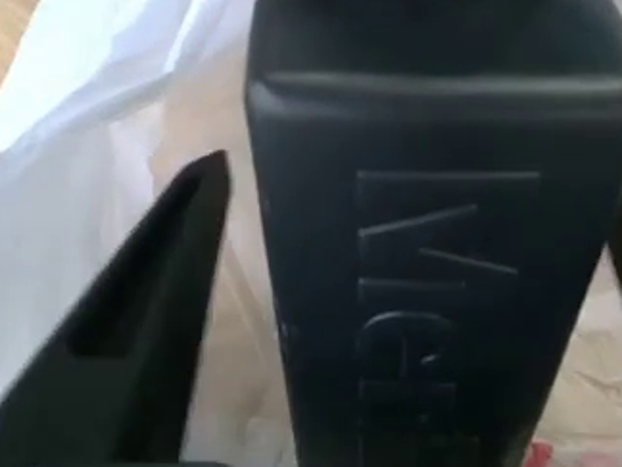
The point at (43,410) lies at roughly 8 centimetres from the camera.
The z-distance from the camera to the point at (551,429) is 13 centimetres.
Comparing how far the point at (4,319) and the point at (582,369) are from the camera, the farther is the point at (4,319).
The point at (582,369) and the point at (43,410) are 11 centimetres apart.
